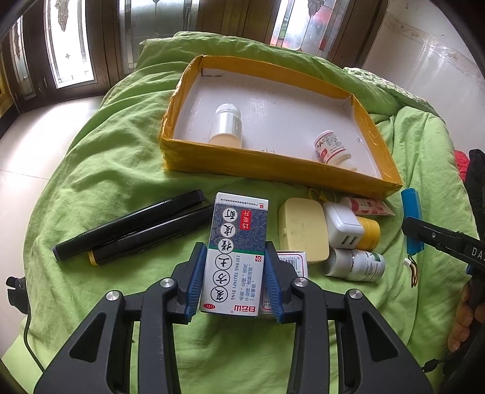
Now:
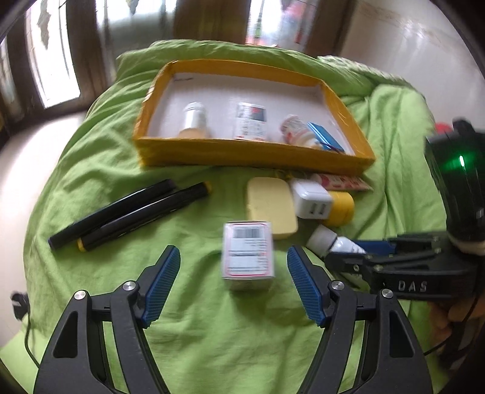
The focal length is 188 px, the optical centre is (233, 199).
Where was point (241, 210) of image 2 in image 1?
[275, 232]
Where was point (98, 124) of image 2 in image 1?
[115, 115]
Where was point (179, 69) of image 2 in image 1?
[208, 64]
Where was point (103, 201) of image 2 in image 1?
[120, 208]
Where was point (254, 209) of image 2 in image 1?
[290, 234]
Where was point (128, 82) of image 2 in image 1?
[149, 71]
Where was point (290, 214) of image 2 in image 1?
[324, 241]
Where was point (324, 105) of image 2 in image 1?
[352, 121]
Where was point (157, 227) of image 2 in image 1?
[183, 244]
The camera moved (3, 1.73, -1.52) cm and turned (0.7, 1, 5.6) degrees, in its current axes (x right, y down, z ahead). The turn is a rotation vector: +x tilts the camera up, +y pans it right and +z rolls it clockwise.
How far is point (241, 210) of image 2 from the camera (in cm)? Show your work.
Same point in image 1: (275, 232)
Lens distortion: small
With the camera's turn undone = (275, 232) rotated by (-0.7, -1, -5.6) degrees = (275, 230)
Shift in x = 275 − 241 = 34 px
Pixels from centre = 275 − 233 = 42 px
Depth = (focal length × move right − pixels from centre × move ahead) ÷ shift = (188 × 3 − 42 × (-1.52)) ÷ 34 = (564 − (-63.84)) ÷ 34 = 627.84 ÷ 34 = 18.5 cm
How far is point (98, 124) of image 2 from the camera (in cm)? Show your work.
Same point in image 1: (115, 115)
Lens distortion: too large to triangulate
Depth ≈ 20.4 cm
